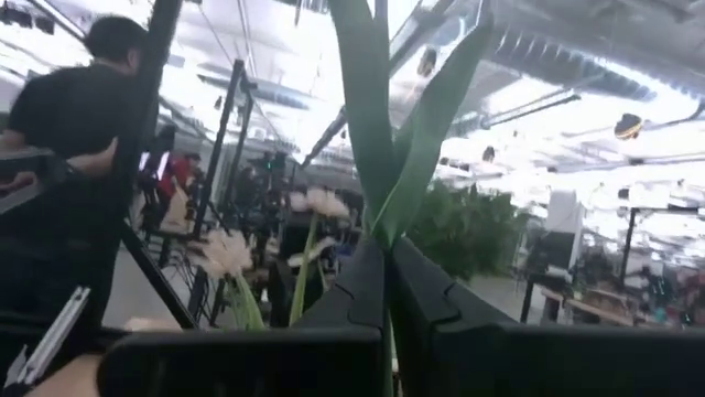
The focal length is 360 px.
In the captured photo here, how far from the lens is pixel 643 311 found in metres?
3.20

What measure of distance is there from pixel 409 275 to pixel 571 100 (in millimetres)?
4137

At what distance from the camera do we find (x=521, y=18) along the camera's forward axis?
2.82 meters

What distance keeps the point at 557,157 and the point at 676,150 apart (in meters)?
1.08

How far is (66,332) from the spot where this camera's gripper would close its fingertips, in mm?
680

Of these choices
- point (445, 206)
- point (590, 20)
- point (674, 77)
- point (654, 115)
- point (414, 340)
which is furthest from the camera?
point (654, 115)

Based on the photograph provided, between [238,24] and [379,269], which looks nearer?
[379,269]

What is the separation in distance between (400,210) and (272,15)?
3.41 m

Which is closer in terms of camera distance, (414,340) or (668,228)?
(414,340)

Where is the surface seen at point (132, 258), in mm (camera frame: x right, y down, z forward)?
(-406, 115, 658)

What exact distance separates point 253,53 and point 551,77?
277.0 centimetres

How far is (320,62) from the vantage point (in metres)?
3.35

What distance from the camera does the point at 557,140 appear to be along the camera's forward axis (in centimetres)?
399.5

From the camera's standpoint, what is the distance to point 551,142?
4.00 m

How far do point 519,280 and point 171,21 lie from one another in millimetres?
3968

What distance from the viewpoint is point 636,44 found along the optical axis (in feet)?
9.51

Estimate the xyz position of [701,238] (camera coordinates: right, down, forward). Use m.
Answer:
(3.192, 0.387, 3.233)

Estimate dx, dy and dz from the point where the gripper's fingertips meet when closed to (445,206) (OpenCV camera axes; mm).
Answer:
(137, -2, 449)

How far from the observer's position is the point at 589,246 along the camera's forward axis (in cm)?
359.6

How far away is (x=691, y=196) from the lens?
3409mm

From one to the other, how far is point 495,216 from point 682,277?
3.90 m

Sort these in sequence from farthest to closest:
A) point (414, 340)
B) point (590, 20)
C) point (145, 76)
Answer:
point (590, 20) → point (145, 76) → point (414, 340)

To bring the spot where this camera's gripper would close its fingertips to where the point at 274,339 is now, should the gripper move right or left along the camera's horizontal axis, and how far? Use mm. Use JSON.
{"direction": "left", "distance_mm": 18}

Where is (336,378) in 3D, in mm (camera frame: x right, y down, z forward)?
(-1, 17, 34)

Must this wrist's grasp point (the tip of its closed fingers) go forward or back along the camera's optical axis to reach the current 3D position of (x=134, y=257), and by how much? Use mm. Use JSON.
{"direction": "forward", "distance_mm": 520}

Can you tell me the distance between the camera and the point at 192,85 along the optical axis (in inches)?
121.02

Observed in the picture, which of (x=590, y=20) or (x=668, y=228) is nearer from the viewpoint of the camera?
(x=590, y=20)
